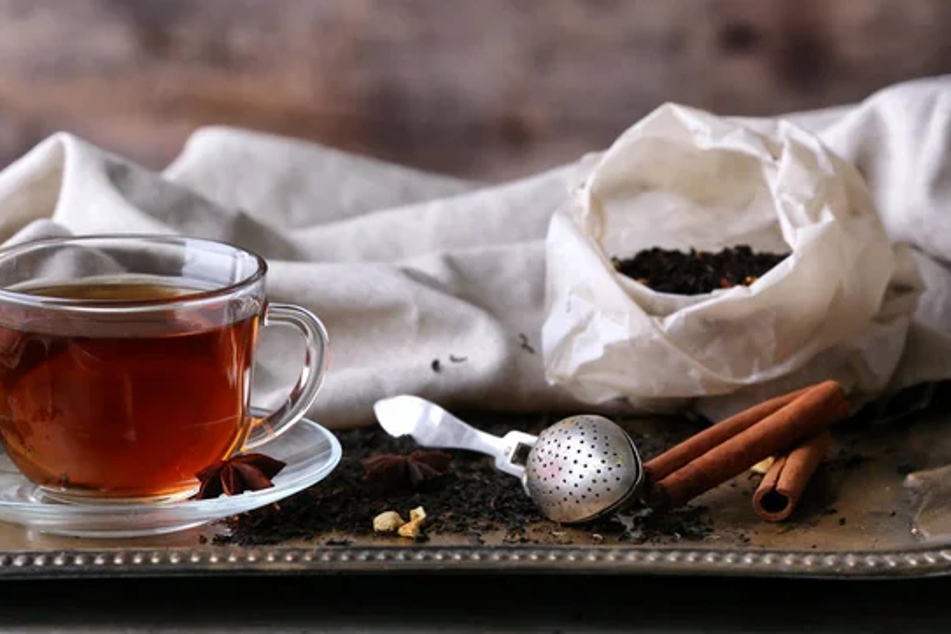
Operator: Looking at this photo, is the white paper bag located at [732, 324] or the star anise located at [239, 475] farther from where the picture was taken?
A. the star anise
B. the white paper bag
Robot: B.
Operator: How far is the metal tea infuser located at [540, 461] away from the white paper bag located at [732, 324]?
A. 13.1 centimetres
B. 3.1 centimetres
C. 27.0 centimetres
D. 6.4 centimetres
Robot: A.
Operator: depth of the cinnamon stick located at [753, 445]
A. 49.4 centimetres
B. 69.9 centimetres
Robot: B.
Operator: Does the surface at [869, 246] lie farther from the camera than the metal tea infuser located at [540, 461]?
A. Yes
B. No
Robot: A.
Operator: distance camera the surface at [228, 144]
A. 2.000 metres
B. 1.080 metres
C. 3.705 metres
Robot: B.
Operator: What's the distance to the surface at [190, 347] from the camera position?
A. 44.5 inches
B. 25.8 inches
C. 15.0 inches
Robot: B.
